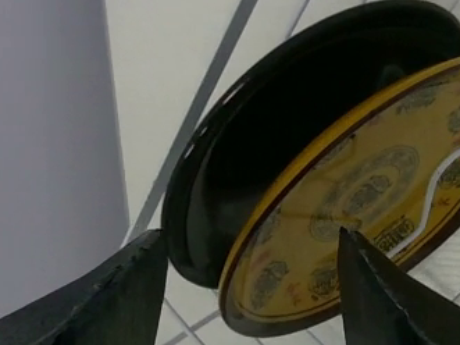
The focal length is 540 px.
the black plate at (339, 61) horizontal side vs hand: Right
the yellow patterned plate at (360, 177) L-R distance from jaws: Right 1.6 inches
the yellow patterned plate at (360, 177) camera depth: 8.1 inches
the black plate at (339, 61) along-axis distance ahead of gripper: 2.4 inches
